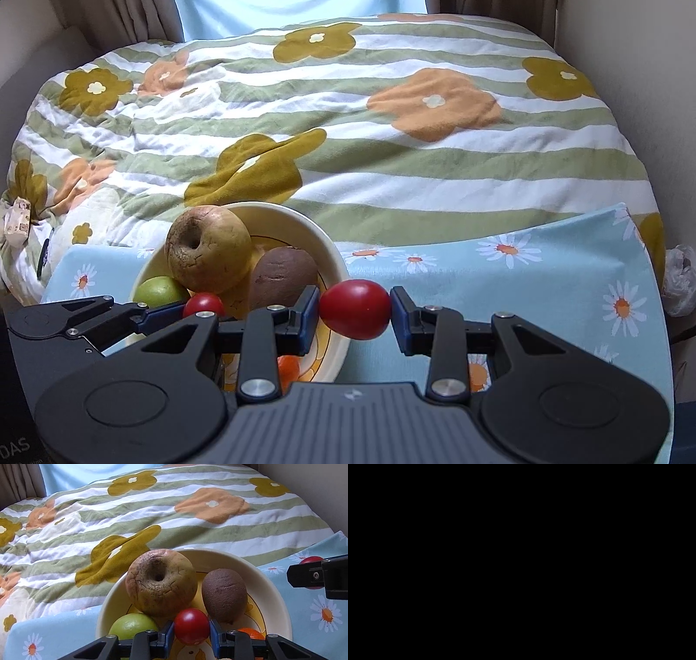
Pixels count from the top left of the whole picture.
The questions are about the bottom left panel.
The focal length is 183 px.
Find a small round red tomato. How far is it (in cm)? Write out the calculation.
Location: (191, 626)
Opposite edges: (189, 607), (193, 644)
Size in the image = √((193 − 189)² + (644 − 607)²) = 37 px
Physical size ≈ 3.0 cm
Distance from the camera = focal length × physical size / size in the image = 183 × 3.0 / 37 = 14.8 cm
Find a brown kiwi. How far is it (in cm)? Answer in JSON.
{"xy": [224, 598], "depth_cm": 17.9}
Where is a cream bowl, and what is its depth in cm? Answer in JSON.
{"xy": [260, 589], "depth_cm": 20.0}
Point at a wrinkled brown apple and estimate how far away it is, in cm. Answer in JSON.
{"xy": [161, 582], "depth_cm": 16.5}
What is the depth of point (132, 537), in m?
0.556
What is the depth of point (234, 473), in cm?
87.3
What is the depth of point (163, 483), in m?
0.775
